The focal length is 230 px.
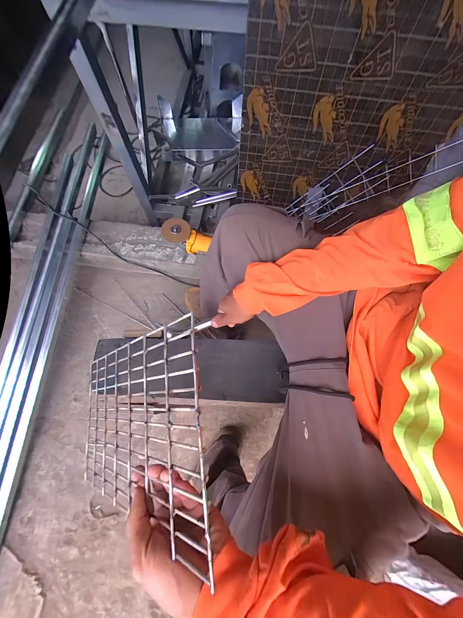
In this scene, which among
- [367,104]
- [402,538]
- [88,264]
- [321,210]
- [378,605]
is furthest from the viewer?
[88,264]

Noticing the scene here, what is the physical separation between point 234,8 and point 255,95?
0.14 metres

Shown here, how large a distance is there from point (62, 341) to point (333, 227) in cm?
106.0

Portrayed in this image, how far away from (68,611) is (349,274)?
109.6cm

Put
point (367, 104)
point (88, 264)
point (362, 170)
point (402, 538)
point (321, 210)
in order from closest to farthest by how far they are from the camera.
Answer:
point (402, 538), point (367, 104), point (362, 170), point (321, 210), point (88, 264)

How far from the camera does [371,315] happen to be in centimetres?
37.2

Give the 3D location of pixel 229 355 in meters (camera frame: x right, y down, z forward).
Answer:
(-0.005, 0.106, 0.526)

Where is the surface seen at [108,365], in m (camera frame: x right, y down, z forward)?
(-0.219, 0.100, 0.411)

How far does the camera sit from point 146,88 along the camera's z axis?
5.037 ft

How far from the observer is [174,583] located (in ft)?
0.66

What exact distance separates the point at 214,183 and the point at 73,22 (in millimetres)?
715

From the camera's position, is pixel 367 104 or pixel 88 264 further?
pixel 88 264

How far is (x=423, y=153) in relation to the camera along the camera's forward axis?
25.08 inches

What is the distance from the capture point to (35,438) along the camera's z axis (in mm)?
739

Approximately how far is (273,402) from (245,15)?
80.8 centimetres

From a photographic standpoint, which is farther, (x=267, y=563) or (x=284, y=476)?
(x=284, y=476)

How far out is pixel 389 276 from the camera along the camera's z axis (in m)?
0.30

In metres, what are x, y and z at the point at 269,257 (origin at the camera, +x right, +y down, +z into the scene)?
(0.069, -0.093, 0.416)

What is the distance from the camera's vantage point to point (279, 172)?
731 millimetres

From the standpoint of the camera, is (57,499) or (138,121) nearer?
(57,499)

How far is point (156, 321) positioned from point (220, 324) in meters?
0.46

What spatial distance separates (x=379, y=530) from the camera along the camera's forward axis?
11.21 inches

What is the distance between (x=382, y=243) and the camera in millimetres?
289
